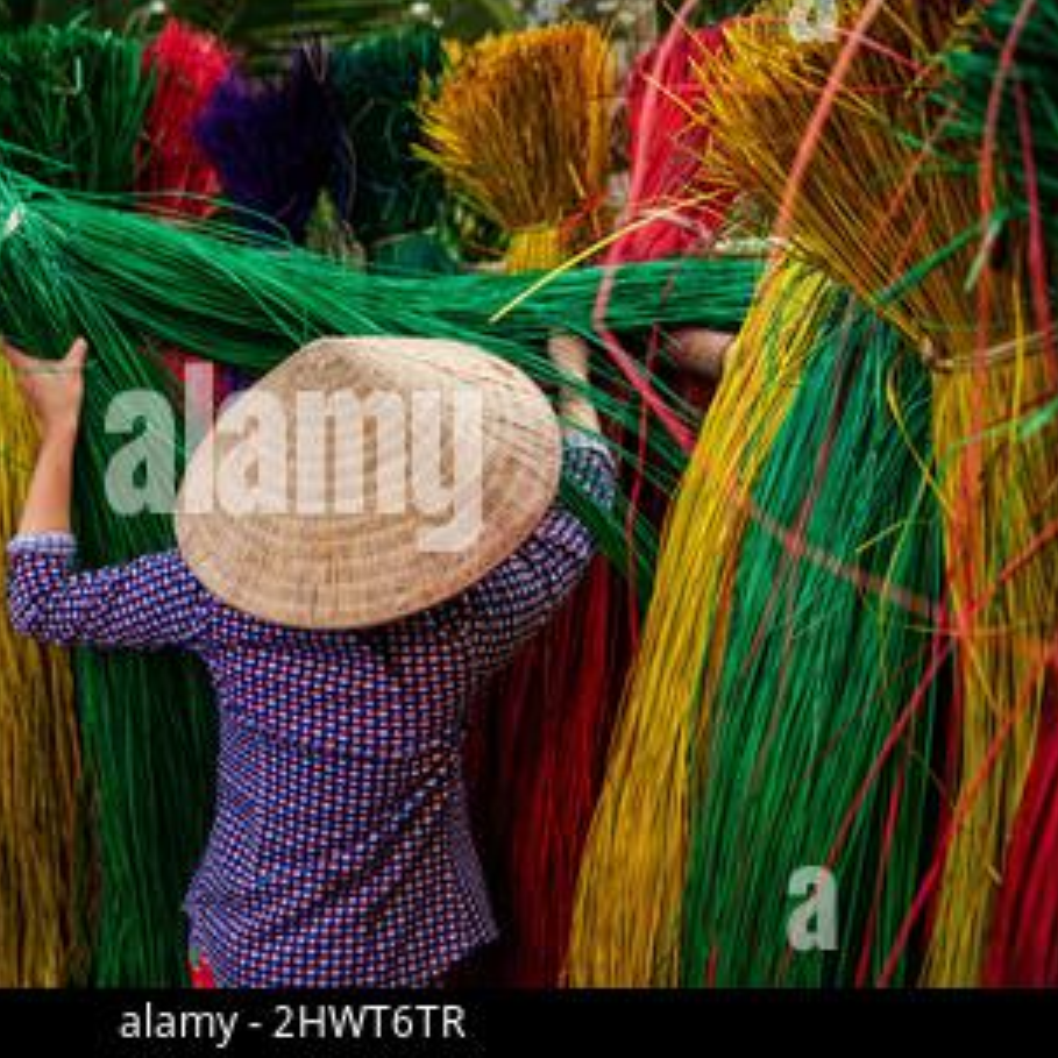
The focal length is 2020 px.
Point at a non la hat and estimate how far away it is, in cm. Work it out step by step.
Pixel: (385, 522)
Edges: (183, 553), (553, 417)
Size in pixels = √((553 - 183)² + (553 - 417)²) = 394 px
Physical size ≈ 41.0 cm
Distance = focal length × physical size / size in pixels = 2020 × 41.0 / 394 = 210.2 cm
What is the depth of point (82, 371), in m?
2.369
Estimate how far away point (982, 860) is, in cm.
179.9
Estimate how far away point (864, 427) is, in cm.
196.0
